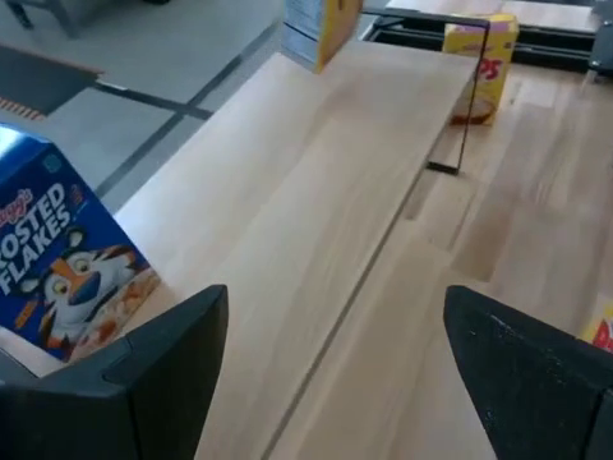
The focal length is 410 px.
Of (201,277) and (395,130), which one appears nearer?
(201,277)

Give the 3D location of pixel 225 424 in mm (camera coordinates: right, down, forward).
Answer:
(-42, 101, 211)

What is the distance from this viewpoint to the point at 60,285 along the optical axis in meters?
0.207

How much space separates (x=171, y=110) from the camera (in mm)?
2179

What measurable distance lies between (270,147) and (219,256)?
109 millimetres

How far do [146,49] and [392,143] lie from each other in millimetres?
2795

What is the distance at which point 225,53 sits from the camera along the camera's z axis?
2.477 meters

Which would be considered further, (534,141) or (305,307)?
(534,141)

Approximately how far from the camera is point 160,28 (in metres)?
2.800

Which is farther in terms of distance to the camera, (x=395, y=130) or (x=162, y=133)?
(x=162, y=133)

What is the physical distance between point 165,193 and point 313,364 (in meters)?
0.181

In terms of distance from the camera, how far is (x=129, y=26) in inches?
114.04

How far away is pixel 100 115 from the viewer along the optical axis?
2.248 meters

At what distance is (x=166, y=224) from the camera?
0.304 metres

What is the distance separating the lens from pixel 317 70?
35.1 centimetres

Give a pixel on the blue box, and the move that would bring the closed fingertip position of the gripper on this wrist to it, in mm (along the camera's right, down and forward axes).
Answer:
[33,256], offset (-137, -8, 81)

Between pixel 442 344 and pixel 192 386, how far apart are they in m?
0.331

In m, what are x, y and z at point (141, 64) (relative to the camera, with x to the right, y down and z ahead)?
(-1.019, -1.018, 2.538)
